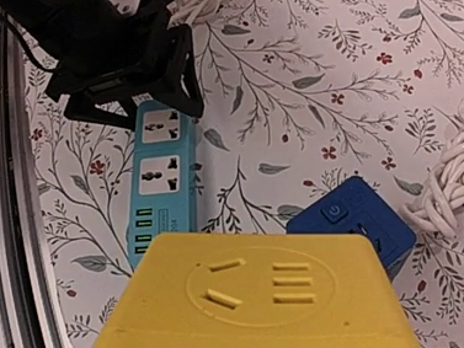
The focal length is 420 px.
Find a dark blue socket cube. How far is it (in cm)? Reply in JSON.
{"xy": [352, 209], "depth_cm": 24.7}
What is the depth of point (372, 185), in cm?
35.2
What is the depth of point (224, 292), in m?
0.083
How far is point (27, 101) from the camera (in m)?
0.433
